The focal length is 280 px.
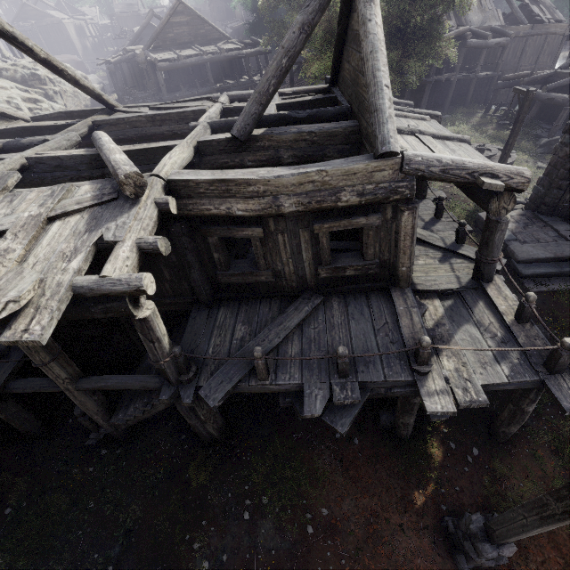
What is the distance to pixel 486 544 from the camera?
483cm

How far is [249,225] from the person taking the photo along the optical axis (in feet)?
19.7

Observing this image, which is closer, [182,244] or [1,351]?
[182,244]

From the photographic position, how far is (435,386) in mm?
5164

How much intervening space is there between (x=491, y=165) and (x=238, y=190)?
467 centimetres

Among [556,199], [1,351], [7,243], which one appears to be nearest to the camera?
[7,243]

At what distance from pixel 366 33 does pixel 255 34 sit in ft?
134

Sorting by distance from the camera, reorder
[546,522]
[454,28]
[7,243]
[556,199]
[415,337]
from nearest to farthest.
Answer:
[546,522] < [7,243] < [415,337] < [556,199] < [454,28]

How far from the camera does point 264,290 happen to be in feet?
23.3

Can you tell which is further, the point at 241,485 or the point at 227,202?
the point at 241,485

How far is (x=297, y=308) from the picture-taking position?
664cm

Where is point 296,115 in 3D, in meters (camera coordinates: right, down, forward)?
(0.32, -4.93, 8.28)

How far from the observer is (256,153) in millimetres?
7352

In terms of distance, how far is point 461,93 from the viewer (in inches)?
1098

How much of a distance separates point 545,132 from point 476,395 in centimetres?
2528

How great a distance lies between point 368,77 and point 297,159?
2.44m

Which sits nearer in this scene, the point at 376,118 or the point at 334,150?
the point at 376,118

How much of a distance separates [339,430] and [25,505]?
760 cm

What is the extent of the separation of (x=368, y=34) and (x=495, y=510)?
33.2 feet

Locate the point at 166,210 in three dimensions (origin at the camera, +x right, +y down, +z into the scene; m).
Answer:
(-2.13, -1.34, 5.15)

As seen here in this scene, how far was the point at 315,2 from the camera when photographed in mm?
6281

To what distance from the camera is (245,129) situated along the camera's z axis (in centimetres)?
688

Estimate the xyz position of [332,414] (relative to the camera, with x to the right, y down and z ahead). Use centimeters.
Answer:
(89, 243, 535)
